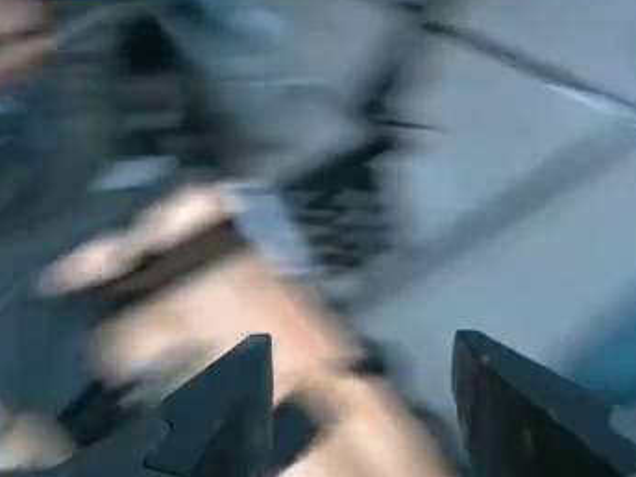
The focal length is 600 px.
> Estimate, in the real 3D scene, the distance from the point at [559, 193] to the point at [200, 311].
Approximately 60.4 inches.
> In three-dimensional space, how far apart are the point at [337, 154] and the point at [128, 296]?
Approximately 14.8 inches.
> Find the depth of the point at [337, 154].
Approximately 36.8 inches.
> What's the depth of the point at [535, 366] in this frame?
Approximately 3.4 inches.
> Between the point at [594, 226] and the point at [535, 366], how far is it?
Approximately 76.4 inches.
